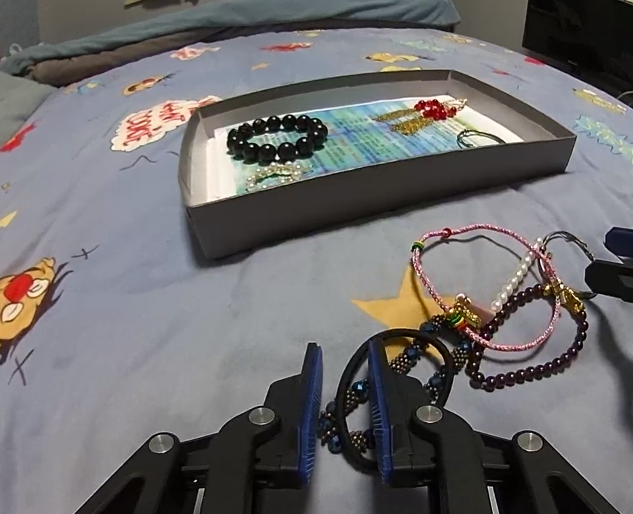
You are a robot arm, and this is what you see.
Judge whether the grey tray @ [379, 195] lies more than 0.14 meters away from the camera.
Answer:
Yes
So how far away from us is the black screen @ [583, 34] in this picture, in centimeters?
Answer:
88 centimeters, roughly.
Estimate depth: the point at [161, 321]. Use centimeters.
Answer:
The depth is 14 centimeters.
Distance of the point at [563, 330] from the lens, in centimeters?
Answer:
That's 13 centimeters.
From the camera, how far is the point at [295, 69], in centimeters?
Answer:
Its depth is about 49 centimeters.
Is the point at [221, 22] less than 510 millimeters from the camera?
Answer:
No
